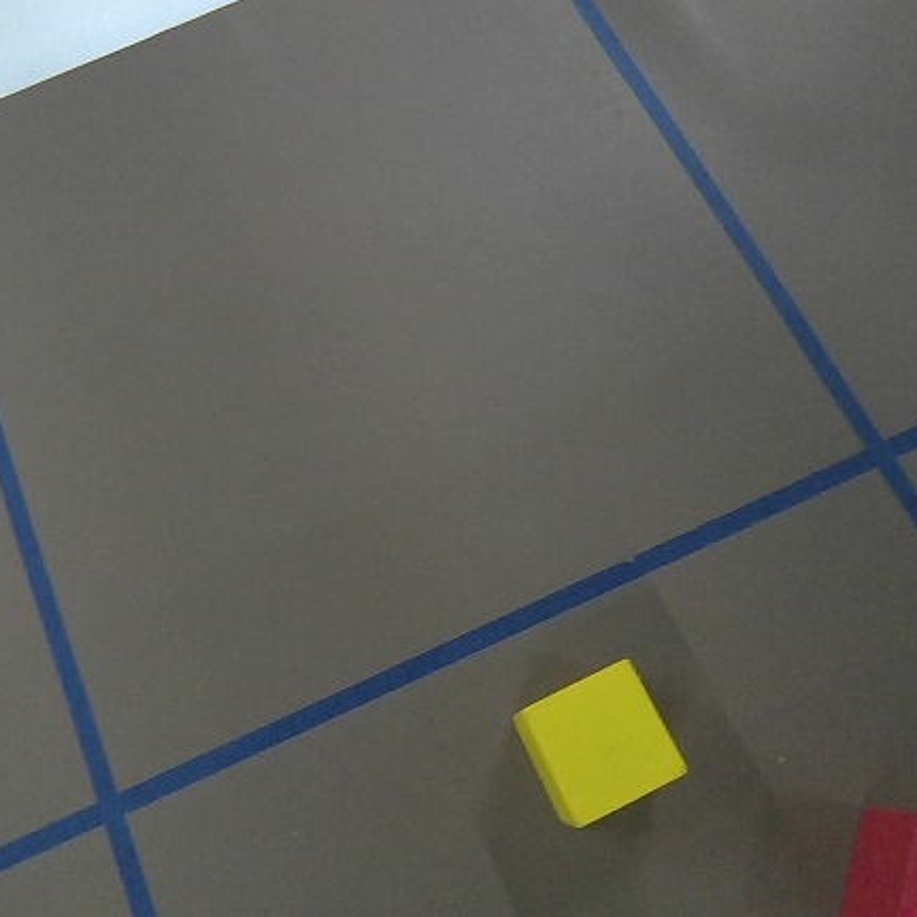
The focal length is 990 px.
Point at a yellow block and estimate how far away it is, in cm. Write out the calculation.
Position in the image: (596, 737)
Endpoints: (541, 773), (659, 713)
Size in the image = √((659 − 541)² + (773 − 713)²) = 132 px
Actual size ≈ 5.4 cm
Depth = focal length × actual size ÷ size in the image = 990 × 5.4 ÷ 132 = 40.5 cm
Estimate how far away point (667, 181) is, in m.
0.54
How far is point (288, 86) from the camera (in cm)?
58.2
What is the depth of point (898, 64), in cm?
54.9
